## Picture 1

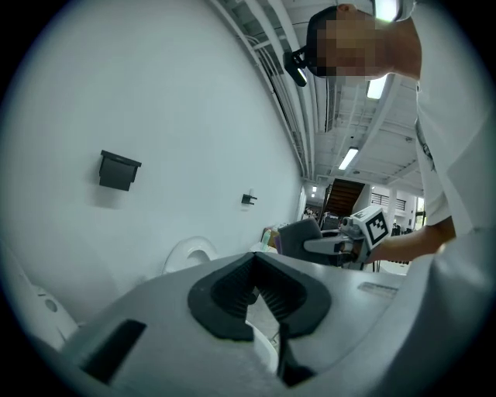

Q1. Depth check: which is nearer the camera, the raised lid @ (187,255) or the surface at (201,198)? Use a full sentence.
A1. Between the raised lid @ (187,255) and the surface at (201,198), the one closer to the camera is the raised lid @ (187,255).

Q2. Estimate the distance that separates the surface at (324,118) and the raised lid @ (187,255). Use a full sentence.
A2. The real-world distance between the surface at (324,118) and the raised lid @ (187,255) is approximately 237.7cm.

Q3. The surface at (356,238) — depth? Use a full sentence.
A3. Relative to the camera, the surface at (356,238) sits at a depth of 18.2cm.

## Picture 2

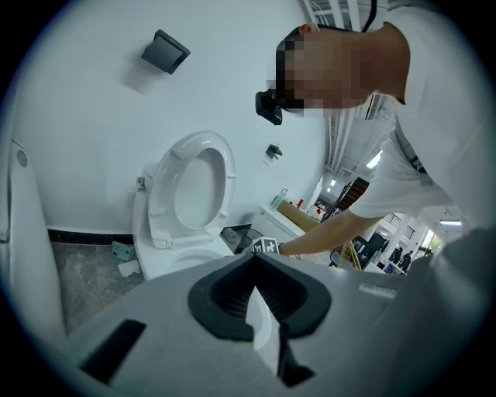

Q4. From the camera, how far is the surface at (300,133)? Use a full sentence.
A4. From the lens, the surface at (300,133) is about 143.7cm away.

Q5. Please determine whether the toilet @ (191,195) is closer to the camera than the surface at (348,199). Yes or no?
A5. Yes

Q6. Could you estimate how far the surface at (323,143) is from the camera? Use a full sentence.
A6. The surface at (323,143) has a depth from the camera of 241.3cm.

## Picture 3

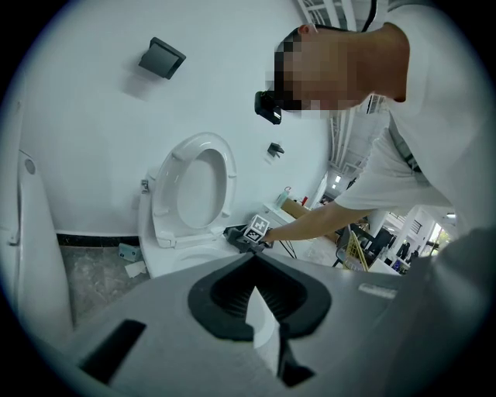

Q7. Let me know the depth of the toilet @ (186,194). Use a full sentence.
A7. The camera depth at the toilet @ (186,194) is 41.6cm.

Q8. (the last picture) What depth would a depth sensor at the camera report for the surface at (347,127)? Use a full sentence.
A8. The camera's distance to the surface at (347,127) comes out to 178.3cm.

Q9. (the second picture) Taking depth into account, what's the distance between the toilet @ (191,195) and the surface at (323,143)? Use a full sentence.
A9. From the toilet @ (191,195) to the surface at (323,143) it is 307.9cm.

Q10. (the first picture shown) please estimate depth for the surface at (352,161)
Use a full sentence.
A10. The z-distance from the camera to the surface at (352,161) is 245.8cm.

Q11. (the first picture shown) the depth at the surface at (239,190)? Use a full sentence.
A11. The camera is separated from the surface at (239,190) by 118.0cm.

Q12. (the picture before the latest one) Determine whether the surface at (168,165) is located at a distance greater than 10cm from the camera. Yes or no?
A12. Yes

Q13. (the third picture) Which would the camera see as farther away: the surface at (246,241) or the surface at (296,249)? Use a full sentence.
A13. Of the surface at (246,241) and the surface at (296,249), the one farther from the camera is the surface at (296,249).

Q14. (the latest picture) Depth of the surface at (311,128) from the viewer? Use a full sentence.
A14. The camera's distance to the surface at (311,128) comes out to 157.7cm.

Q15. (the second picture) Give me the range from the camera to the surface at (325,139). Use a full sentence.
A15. The camera is separated from the surface at (325,139) by 244.8cm.

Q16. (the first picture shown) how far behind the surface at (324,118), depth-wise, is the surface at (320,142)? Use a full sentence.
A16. How much farther the surface at (320,142) is than the surface at (324,118) from the camera: 94.2cm.

